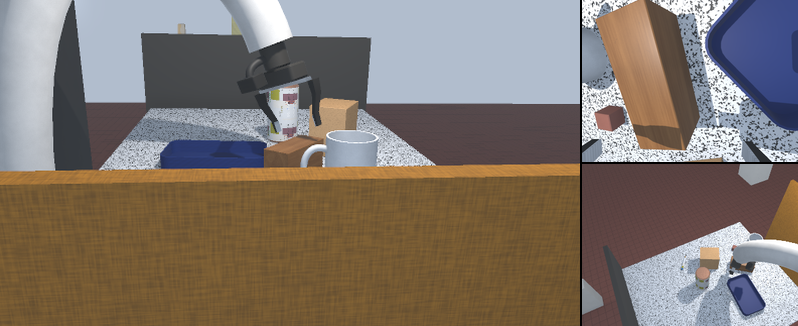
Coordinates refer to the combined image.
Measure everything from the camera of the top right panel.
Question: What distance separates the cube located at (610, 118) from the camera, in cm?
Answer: Roughly 17.0 centimetres

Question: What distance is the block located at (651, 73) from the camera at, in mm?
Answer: Roughly 96 millimetres

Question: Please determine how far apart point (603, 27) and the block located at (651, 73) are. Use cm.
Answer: Roughly 5.1 centimetres

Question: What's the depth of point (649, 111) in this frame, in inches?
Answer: Roughly 4.2 inches

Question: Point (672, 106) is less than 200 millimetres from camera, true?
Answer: Yes

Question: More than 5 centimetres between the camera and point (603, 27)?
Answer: Yes

